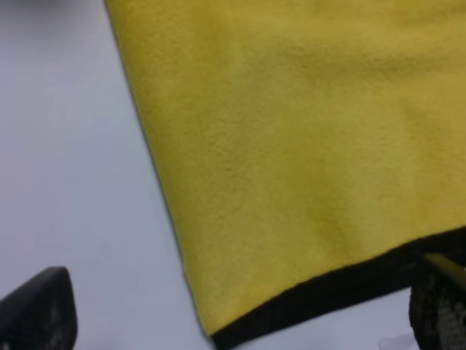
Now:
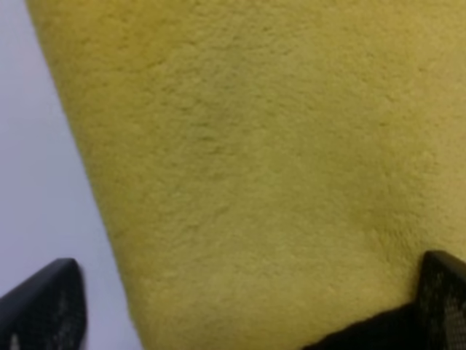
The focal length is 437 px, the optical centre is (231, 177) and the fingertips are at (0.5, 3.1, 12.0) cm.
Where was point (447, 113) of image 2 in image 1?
[356, 155]
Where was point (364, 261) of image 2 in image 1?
[316, 239]
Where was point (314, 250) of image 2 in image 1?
[288, 234]
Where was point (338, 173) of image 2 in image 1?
[299, 190]
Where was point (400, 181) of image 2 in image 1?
[332, 191]
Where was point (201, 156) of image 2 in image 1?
[226, 178]
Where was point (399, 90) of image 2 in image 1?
[330, 143]
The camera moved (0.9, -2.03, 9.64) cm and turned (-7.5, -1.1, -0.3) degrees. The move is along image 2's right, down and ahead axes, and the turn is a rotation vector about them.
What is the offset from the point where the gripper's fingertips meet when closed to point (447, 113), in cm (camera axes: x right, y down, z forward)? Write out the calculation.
In image 1: (356, 155)
Lens distortion: small
Without the rotation = (356, 155) rotated by (7.5, 1.1, 0.3) degrees = (367, 97)
Parallax in x = 367 - 447 = -80 px
Pixels from centre = 367 - 231 = 136 px
Depth = (focal length * move right - pixels from centre * move ahead) / parallax = (437 * 0.9 - 136 * 9.64) / (-80) = (393.3 - 1311.04) / (-80) = -917.74 / (-80) = 11.5 cm
Right of the camera = (x - centre x) * depth / focal length = (447 - 231) * 11.5 / 437 = 5.7 cm
Down from the camera = (y - centre y) * depth / focal length = (113 - 177) * 11.5 / 437 = -1.7 cm
From the fingertips = (right, down, depth) - fingertips = (5.7, -1.7, 11.5) - (0.5, 3.1, 12.0) = (5.2, -4.8, -0.5) cm
Between the fingers? no
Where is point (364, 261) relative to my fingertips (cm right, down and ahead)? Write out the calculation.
In image 1: (316, 239)
Lens distortion: small
Without the rotation = (316, 239) rotated by (7.5, 1.1, 0.3) degrees = (324, 182)
Parallax in y = 182 - 261 = -79 px
Pixels from centre = 182 - 177 = 5 px
Depth = (focal length * move down - pixels from centre * move ahead) / parallax = (437 * (-2.03) - 5 * 9.64) / (-79) = (-887.11 - 48.2) / (-79) = -935.31 / (-79) = 11.8 cm
Right of the camera = (x - centre x) * depth / focal length = (364 - 231) * 11.8 / 437 = 3.6 cm
Down from the camera = (y - centre y) * depth / focal length = (261 - 177) * 11.8 / 437 = 2.3 cm
From the fingertips = (right, down, depth) - fingertips = (3.6, 2.3, 11.8) - (0.5, 3.1, 12.0) = (3.1, -0.8, -0.2) cm
Between the fingers? maybe
